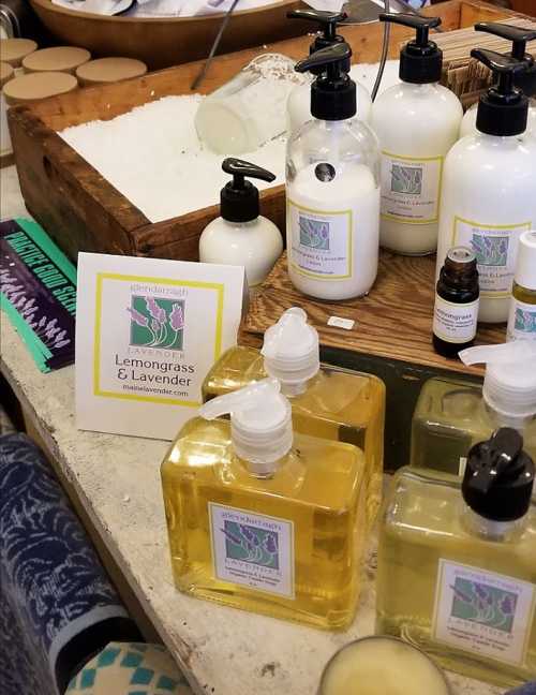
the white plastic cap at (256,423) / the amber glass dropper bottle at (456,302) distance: 16 cm.
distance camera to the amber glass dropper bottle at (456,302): 84 cm.
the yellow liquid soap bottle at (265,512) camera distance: 80 cm.
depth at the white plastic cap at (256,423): 78 cm.
